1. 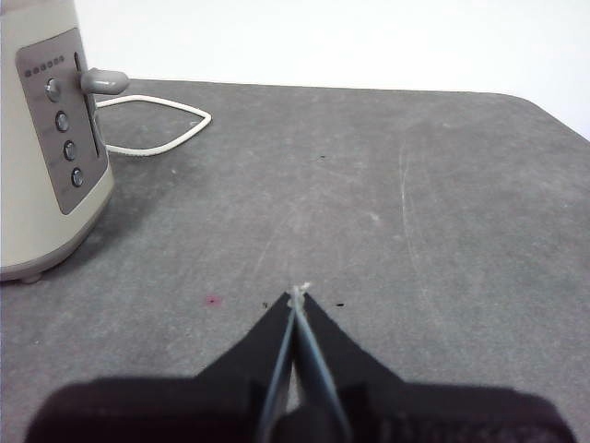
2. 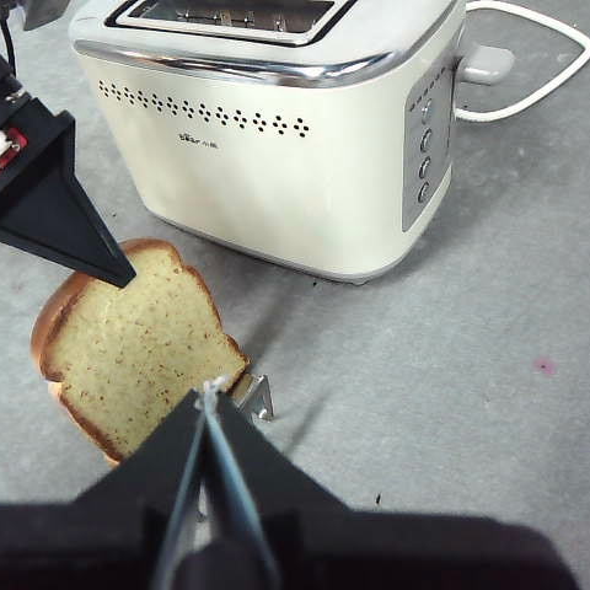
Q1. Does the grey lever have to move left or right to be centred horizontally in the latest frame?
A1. left

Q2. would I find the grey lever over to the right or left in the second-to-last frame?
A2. left

